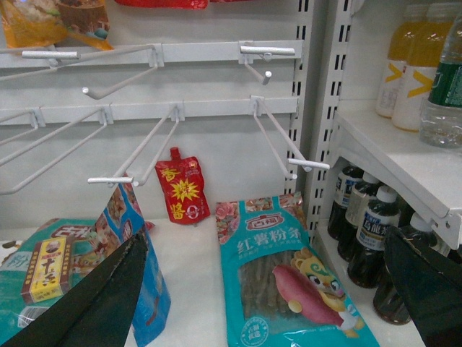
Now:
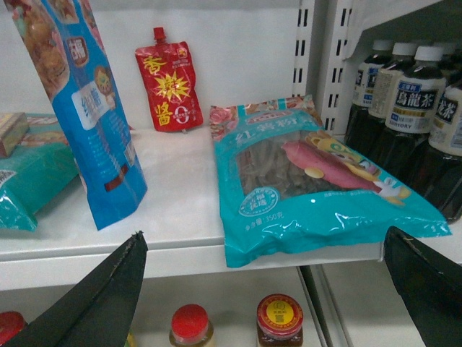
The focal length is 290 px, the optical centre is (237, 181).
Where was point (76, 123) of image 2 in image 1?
hidden
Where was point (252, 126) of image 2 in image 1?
[250, 235]
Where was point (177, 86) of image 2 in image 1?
[188, 189]
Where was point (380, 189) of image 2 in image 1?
[342, 320]
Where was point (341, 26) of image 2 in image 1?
[324, 141]
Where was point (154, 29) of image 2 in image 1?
[171, 149]
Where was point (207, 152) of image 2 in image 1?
[214, 253]
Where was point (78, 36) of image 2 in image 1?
[126, 222]
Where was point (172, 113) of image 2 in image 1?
[185, 211]
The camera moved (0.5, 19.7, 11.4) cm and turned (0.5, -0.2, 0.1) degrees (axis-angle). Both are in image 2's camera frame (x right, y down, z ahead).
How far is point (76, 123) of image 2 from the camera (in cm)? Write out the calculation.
Same point in image 1: hidden, so can't triangulate
Estimated depth ≈ 24.7 cm
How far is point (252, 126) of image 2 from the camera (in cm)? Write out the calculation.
Same point in image 1: (250, 235)
Lens distortion: small
Corrected for the turn = (250, 235) rotated by (-0.5, 0.2, -0.1) degrees = (251, 238)
Shift in y = 238 - 126 = 112 px
Pixels from centre = 238 - 181 = 57 px
Depth = (focal length * move down - pixels from centre * move ahead) / shift = (290 * 19.7 - 57 * 11.4) / 112 = (5713 - 649.8) / 112 = 5063.2 / 112 = 45.2 cm
